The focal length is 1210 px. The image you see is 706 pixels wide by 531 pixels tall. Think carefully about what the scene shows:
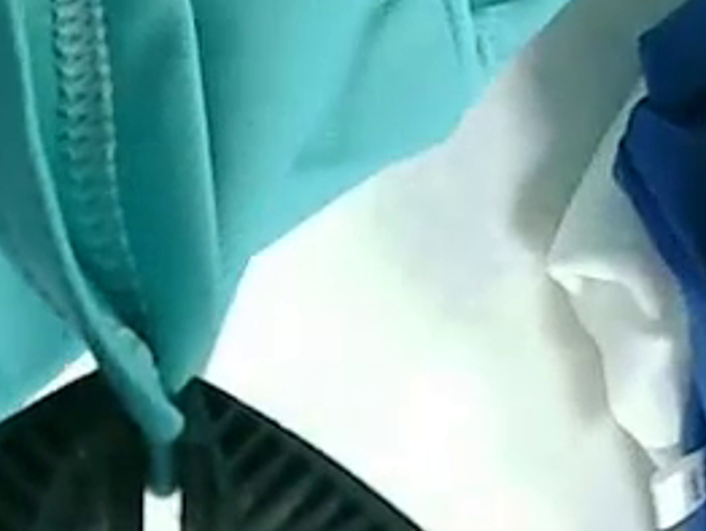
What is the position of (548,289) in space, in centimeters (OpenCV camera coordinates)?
(3.8, 0.5, 24.4)

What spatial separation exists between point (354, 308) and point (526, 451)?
0.165 feet

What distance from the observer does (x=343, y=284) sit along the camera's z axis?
22.2cm

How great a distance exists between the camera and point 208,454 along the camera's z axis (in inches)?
4.64

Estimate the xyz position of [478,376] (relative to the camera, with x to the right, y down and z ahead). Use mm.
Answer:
(24, 21, 239)

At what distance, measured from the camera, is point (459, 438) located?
0.785 feet

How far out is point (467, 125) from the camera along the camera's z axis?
22.9cm

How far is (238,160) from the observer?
5.68 inches

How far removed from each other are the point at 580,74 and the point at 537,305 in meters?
0.046

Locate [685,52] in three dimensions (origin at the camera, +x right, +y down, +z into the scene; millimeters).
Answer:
(56, -36, 215)

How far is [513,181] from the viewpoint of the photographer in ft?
0.775

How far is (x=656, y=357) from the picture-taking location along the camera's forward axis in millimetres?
223

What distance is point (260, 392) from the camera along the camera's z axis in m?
0.217

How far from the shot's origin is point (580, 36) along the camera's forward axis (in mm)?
238

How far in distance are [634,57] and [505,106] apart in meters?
0.031
